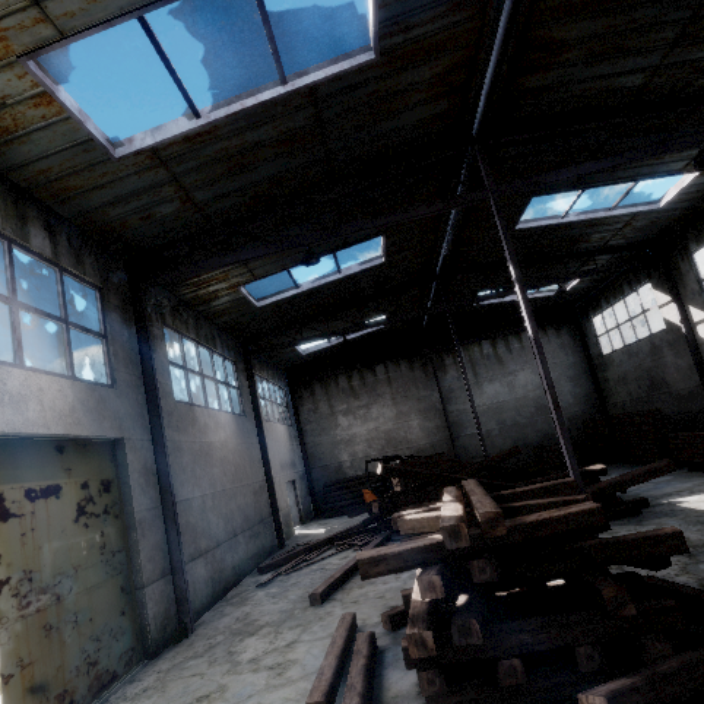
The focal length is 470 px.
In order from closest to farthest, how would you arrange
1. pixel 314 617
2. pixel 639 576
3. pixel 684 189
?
pixel 639 576 → pixel 314 617 → pixel 684 189

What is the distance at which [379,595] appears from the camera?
8.67 metres

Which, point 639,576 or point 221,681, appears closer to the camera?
point 639,576

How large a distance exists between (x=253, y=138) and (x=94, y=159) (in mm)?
2578

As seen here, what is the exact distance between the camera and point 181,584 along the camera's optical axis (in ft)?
29.1

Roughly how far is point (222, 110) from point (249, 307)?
26.9ft

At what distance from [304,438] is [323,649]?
18814 mm

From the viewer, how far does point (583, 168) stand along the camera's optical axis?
9934 millimetres

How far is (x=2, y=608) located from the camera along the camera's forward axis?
5.35m

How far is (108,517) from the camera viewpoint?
25.5ft

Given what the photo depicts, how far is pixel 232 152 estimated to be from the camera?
8.39 m

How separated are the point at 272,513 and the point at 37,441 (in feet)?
36.8

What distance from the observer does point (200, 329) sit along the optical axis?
1406 cm

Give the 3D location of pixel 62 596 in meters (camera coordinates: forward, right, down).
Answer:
(6.30, -4.12, 3.48)

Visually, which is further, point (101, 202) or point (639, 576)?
point (101, 202)

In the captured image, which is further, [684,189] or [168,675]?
[684,189]

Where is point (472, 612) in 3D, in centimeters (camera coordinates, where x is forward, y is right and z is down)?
(456, 120, 262)

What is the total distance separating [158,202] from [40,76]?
3.08 meters

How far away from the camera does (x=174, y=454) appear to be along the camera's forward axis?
1031 centimetres

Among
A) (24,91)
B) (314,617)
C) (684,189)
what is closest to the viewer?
(24,91)

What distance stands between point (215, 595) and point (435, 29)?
39.1 ft

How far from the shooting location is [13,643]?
5370 mm

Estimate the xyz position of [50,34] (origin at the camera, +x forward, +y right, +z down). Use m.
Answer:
(5.57, -3.52, -3.67)
